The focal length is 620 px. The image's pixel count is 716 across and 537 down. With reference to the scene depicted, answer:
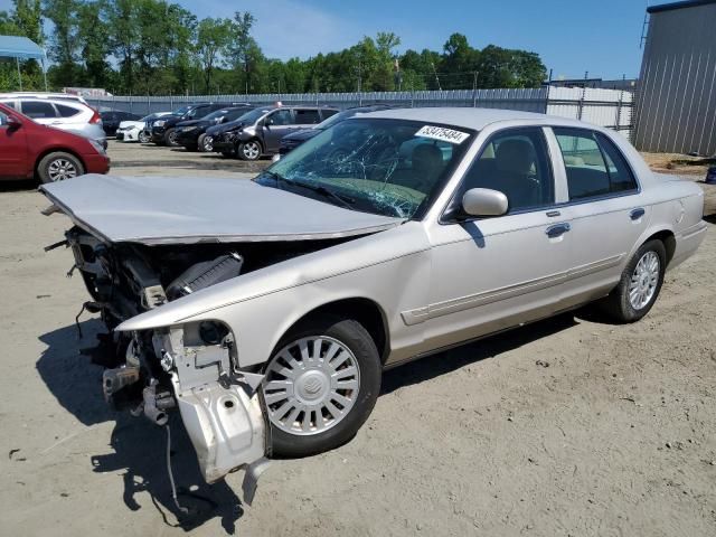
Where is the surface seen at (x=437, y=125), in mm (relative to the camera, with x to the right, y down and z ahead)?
(514, -917, 4004)

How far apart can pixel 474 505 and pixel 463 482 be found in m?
0.17

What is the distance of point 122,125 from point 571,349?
24212mm

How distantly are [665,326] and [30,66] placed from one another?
67.0 metres

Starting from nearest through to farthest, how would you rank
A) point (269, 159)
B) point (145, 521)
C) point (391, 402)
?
point (145, 521) → point (391, 402) → point (269, 159)

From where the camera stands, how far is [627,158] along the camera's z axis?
4.85 m

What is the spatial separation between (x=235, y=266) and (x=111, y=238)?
1.90 ft

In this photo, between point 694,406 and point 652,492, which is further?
point 694,406

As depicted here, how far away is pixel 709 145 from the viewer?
20.5 m

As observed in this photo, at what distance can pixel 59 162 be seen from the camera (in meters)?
11.0

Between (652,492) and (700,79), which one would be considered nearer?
(652,492)

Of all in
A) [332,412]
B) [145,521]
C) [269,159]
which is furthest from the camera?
[269,159]

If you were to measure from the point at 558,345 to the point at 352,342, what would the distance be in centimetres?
224

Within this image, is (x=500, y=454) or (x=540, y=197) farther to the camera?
(x=540, y=197)

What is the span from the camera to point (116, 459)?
3.12 metres

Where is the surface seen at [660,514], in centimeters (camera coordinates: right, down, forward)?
(140, 113, 287)

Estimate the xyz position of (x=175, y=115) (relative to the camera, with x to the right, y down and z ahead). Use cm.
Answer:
(-744, -621, 2534)

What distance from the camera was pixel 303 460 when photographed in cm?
318

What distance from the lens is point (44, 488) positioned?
113 inches

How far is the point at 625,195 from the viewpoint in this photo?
15.5 feet

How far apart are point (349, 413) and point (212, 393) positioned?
88 centimetres

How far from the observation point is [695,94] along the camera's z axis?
20.7 m

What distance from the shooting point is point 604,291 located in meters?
4.77
